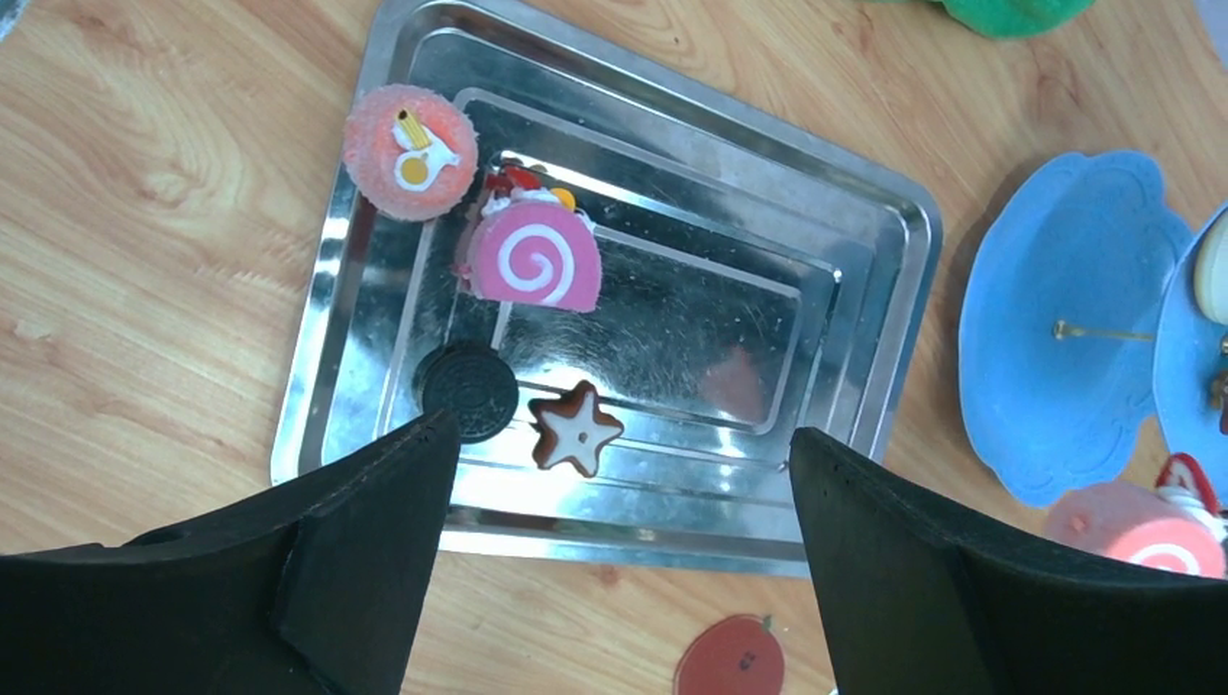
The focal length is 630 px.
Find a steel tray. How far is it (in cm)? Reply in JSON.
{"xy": [769, 239], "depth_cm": 36.3}
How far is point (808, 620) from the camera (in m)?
0.420
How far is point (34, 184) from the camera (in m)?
0.235
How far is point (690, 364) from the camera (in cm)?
35.5
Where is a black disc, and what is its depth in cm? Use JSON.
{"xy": [467, 384], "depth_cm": 29.6}
